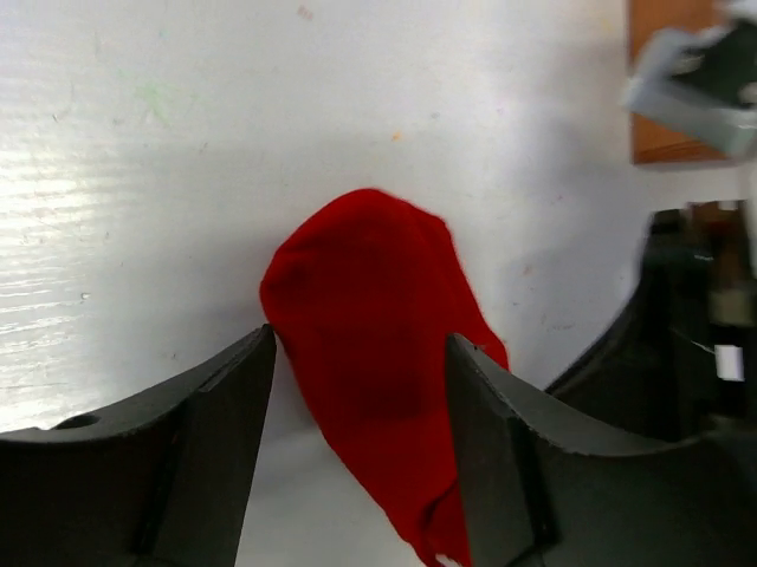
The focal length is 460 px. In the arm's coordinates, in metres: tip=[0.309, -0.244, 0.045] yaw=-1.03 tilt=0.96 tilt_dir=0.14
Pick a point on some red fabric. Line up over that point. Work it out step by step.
Red fabric: pixel (363, 289)
Spot straight below the gripper: (324, 331)
Error right in the picture ≈ 0.014 m
Error up in the picture ≈ 0.015 m
Picture right, in the arm's axes = (cos(yaw), sin(yaw)) = (cos(-1.03), sin(-1.03)) = (0.515, -0.857)
Picture up, in the arm's axes = (-sin(yaw), cos(yaw)) = (0.857, 0.515)
Move = error right · picture right + error up · picture up = 0.014 · (0.515, -0.857) + 0.015 · (0.857, 0.515) = (0.020, -0.004) m
Goal = tip + move = (0.309, -0.244) + (0.020, -0.004) = (0.329, -0.248) m
Distance to move = √(0.020² + (-0.004)²) = 0.02040 m
Lined up to begin with (within 0.02 m)? 0.02040 ≥ 0.02, so no
